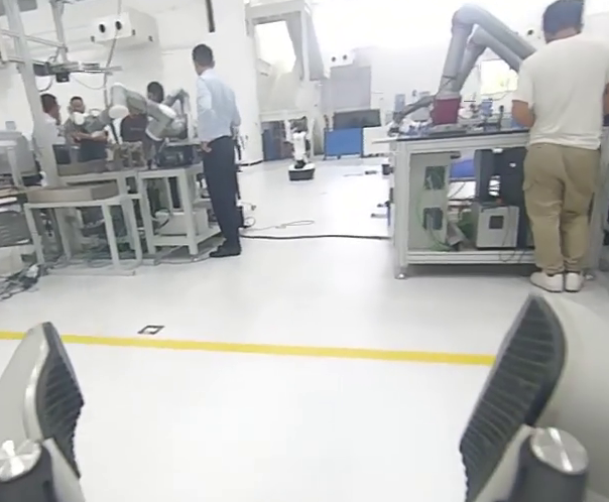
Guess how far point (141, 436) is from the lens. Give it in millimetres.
1619

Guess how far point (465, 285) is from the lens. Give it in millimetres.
2916

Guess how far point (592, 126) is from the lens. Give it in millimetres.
2570

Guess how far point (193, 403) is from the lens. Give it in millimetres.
1832

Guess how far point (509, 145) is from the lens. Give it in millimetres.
2950

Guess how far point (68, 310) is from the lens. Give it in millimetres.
2932

